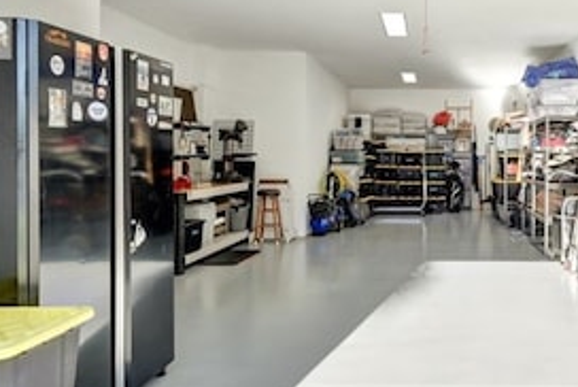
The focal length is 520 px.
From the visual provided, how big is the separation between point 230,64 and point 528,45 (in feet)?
14.3

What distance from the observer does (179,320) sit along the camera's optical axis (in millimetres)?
4314

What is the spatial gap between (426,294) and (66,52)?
3.15m

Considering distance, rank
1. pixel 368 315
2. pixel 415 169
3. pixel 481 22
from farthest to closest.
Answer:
pixel 415 169
pixel 481 22
pixel 368 315

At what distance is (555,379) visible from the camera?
2489 millimetres

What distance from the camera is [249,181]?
803 centimetres

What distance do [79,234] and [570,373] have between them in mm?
2439

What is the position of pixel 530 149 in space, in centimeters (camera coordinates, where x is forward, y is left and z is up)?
(686, -345, 62)

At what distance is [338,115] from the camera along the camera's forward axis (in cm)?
1042

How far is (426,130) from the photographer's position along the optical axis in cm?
1045

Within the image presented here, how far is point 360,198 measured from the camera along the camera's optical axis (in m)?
9.74

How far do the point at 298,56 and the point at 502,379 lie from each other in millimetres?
6246

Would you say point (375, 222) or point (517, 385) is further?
point (375, 222)

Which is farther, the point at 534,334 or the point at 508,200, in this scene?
the point at 508,200

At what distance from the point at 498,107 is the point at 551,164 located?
16.8ft

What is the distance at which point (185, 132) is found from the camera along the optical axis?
7201mm

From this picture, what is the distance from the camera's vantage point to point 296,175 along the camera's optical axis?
823cm

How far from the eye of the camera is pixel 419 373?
9.12 feet

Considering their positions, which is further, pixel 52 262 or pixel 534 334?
pixel 534 334

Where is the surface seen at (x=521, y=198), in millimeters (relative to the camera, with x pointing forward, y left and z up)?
(7534, -3630, -96)

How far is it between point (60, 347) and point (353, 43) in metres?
5.81

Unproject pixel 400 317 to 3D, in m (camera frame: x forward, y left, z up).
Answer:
(3.80, -0.85, -0.91)

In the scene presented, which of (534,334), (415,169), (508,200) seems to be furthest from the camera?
(415,169)
